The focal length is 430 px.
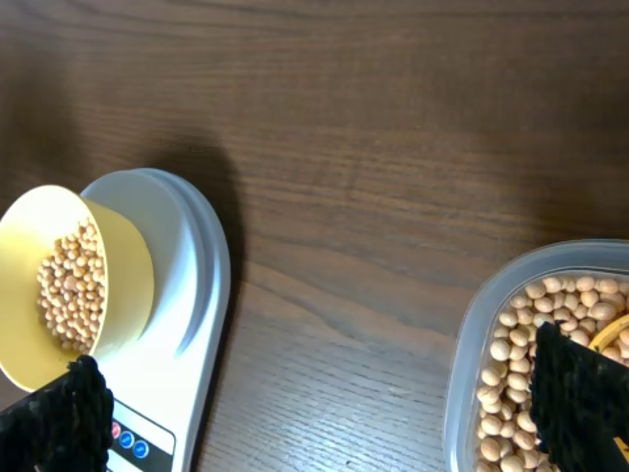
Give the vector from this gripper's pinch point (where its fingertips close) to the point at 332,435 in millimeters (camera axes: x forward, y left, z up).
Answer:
(154, -13, -83)

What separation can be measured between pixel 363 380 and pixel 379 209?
99 millimetres

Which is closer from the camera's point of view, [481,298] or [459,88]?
[481,298]

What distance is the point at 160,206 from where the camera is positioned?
26.6 centimetres

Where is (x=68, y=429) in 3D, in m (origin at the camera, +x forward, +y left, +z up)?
(0.079, 0.047, -0.037)

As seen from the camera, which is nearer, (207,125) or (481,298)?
(481,298)

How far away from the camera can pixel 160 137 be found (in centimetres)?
32.3

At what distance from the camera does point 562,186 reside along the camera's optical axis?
21.1 cm

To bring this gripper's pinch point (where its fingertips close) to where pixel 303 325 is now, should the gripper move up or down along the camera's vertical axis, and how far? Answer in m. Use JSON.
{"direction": "down", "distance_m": 0.021}

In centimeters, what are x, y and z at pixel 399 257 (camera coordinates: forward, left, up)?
(24.2, -4.8, -1.2)

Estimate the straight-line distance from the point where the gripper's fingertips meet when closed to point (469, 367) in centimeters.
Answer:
8.6

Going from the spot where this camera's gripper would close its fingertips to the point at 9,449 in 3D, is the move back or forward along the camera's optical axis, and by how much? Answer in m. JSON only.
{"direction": "back", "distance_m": 0.031}

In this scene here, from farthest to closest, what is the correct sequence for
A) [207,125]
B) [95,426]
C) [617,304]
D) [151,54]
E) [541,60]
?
[151,54] > [207,125] > [541,60] > [617,304] > [95,426]

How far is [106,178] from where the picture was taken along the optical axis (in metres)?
0.289

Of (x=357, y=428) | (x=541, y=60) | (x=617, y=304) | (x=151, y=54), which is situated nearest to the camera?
(x=617, y=304)

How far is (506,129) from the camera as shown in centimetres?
22.5

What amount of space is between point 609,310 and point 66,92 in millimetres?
427

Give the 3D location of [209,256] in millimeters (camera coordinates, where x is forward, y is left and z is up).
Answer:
(263, 66, -13)

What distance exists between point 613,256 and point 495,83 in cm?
12.3

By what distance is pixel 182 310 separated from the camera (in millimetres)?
257

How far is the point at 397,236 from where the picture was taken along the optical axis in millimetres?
244

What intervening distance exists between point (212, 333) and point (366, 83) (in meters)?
0.182

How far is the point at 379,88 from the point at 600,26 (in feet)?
0.371

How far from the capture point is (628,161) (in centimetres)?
20.1

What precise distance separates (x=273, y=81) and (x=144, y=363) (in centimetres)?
20.4

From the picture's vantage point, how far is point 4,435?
0.063 metres
